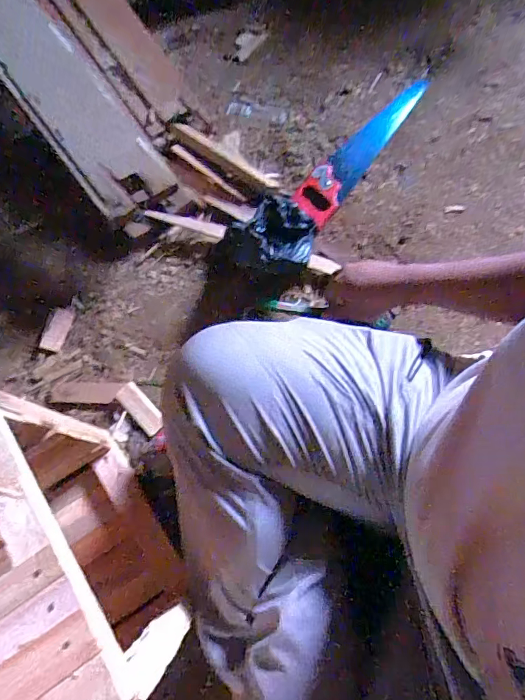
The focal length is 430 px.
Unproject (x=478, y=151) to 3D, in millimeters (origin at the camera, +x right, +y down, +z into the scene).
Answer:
(466, -429, 935)

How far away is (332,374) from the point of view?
503mm

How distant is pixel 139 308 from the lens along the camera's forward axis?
80.3 centimetres

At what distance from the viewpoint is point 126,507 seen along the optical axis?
66.7 cm

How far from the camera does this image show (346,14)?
89.6 centimetres

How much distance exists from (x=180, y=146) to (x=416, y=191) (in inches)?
19.65

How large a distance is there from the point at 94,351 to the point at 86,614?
519 millimetres

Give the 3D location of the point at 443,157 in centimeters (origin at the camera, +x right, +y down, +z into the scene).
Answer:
(38.9, -41.3, 93.0)

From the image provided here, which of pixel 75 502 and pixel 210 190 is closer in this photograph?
pixel 75 502

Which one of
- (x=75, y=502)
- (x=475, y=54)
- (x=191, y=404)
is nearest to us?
(x=191, y=404)

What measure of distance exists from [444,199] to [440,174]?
6.3 cm

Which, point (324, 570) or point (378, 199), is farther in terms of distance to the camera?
point (378, 199)

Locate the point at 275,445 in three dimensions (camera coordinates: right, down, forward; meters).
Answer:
(0.014, 0.106, 0.473)

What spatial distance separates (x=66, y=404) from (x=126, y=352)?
5.34 inches

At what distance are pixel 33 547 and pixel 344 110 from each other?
1.043 m

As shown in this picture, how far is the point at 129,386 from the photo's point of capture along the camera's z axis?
2.417 ft

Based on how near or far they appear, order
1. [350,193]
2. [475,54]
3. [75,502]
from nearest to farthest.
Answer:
1. [75,502]
2. [350,193]
3. [475,54]

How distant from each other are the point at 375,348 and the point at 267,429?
18.3 centimetres

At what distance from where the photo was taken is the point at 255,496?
48.9 centimetres

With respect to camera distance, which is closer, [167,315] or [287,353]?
[287,353]

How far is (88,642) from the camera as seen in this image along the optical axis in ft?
1.025

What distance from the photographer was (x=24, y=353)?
2.528 ft

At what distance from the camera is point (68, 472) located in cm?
67.3
